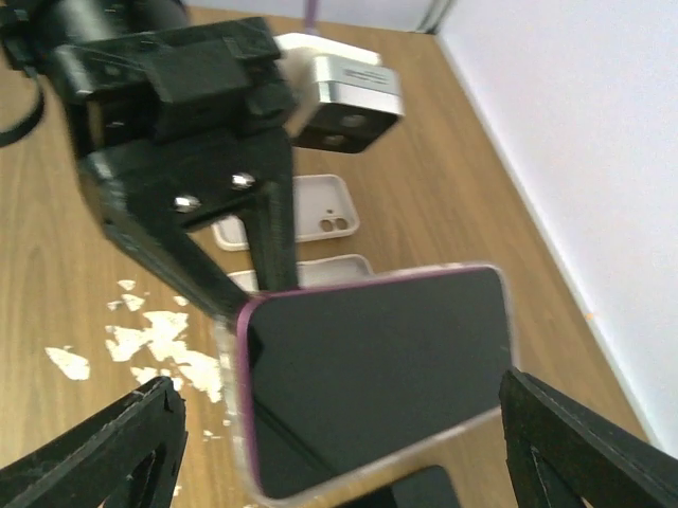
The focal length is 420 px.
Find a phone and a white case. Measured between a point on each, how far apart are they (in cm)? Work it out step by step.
Phone: at (350, 378), depth ≈ 15.8 cm
White case: at (323, 203), depth ≈ 45.7 cm
Gap in the image plane ≈ 10.6 cm
Depth gap = 45.7 - 15.8 = 29.9 cm
Total distance = √(gap in the image plane² + depth gap²) = √(10.6² + 29.9²) = 31.7 cm
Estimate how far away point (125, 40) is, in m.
0.109
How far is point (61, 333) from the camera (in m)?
0.319
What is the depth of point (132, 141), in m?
0.126
